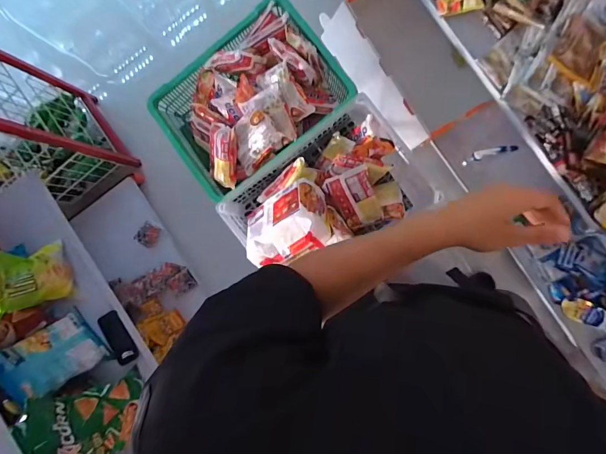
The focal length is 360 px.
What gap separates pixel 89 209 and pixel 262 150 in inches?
35.96

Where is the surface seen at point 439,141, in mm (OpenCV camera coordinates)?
(443, -277, 1168)

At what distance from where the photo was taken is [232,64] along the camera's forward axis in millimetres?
869

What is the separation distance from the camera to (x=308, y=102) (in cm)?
83.4

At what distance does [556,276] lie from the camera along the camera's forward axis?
113.4cm

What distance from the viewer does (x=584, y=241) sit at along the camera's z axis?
3.524 ft

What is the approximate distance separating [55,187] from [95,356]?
2.191 ft

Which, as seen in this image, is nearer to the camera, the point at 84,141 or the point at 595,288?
the point at 595,288

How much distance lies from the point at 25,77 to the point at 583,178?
160.8 cm

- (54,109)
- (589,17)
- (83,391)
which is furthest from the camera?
(54,109)

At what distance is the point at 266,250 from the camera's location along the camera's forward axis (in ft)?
2.60

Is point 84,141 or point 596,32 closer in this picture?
point 596,32

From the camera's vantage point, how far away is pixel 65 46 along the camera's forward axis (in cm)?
224.9

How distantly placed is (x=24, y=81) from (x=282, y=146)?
3.145 ft

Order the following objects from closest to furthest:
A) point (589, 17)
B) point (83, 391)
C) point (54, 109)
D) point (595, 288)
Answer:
point (589, 17) < point (83, 391) < point (595, 288) < point (54, 109)

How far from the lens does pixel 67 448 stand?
775mm

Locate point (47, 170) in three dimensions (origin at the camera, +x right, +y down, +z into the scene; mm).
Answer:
(-909, -203, 1286)

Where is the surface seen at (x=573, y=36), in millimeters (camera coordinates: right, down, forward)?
(535, -376, 710)

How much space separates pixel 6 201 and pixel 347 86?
0.96 meters

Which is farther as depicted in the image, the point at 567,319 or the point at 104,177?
the point at 104,177

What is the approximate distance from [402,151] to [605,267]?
74.8 cm

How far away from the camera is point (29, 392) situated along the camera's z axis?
784mm

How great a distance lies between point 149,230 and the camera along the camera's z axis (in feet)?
4.37
